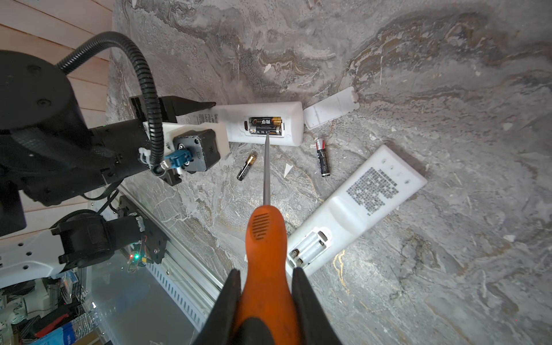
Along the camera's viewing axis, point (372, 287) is 21.6 cm out.
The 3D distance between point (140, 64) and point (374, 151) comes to 22.3 cm.
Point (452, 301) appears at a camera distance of 18.1 cm.
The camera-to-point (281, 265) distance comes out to 8.2 cm.
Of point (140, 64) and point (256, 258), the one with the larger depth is point (140, 64).
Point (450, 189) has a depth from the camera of 17.5 cm.
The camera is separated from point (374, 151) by 20.5 cm.
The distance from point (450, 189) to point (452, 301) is 9.9 cm.
